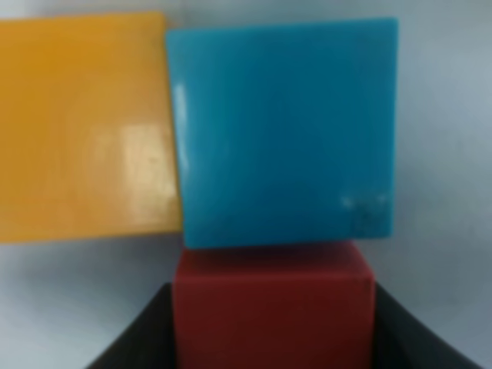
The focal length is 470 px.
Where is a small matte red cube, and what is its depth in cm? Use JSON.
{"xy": [272, 304], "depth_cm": 10.2}
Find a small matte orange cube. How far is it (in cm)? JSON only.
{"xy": [84, 127], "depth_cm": 9.8}
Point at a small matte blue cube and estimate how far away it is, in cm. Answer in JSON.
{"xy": [283, 130], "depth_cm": 9.3}
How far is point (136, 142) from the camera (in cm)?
9.8
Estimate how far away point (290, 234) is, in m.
0.097
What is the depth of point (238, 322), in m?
0.103
